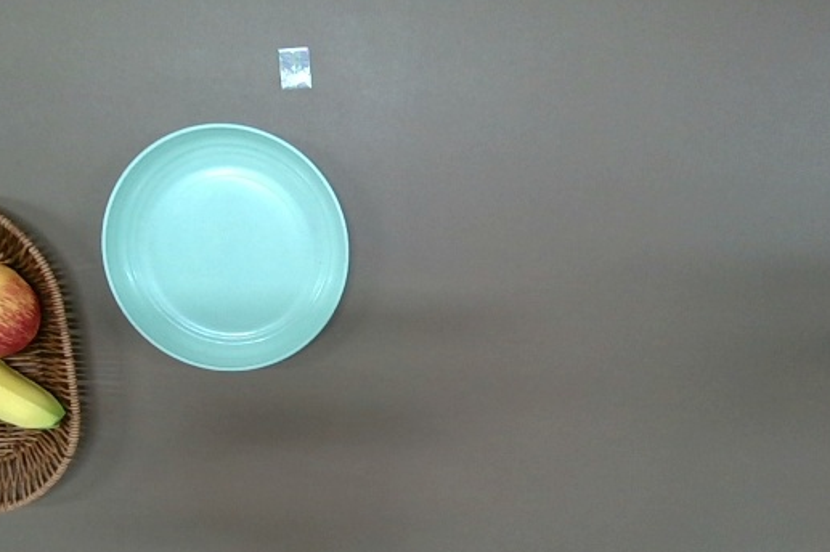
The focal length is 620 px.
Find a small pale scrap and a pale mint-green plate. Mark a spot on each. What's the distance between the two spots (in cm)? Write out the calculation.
Small pale scrap: pixel (296, 69), depth ≈ 48.7 cm
Pale mint-green plate: pixel (225, 247), depth ≈ 52.0 cm
Offset in the image plane ≈ 14.8 cm
Depth offset = 52.0 - 48.7 = 3.3 cm
Total distance = sqrt(offset in the image plane^2 + depth offset^2) = sqrt(14.8^2 + 3.3^2) = 15.2 cm
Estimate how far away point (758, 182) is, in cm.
51.8
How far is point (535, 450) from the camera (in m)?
0.578
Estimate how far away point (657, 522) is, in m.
0.601
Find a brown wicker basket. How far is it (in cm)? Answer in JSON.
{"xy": [13, 459], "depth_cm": 56.1}
